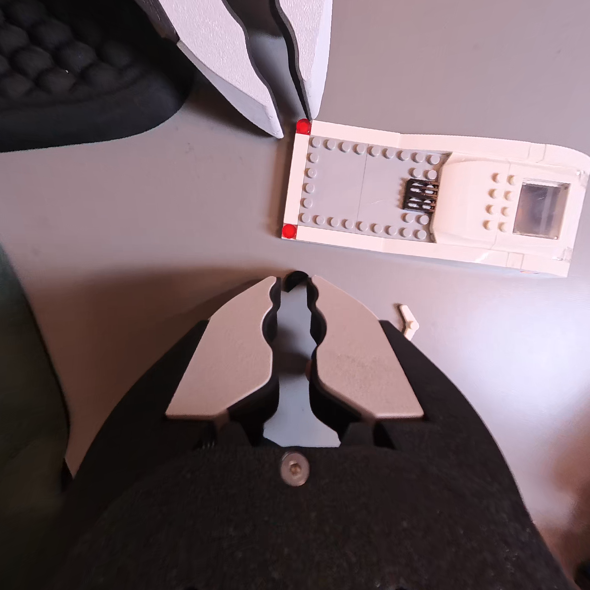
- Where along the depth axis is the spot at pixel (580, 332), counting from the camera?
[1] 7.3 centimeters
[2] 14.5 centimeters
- 2
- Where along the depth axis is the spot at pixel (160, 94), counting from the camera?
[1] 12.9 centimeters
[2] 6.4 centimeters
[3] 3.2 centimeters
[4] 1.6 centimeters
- 1
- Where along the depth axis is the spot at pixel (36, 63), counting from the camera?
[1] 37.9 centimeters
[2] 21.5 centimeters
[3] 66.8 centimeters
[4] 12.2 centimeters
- 4
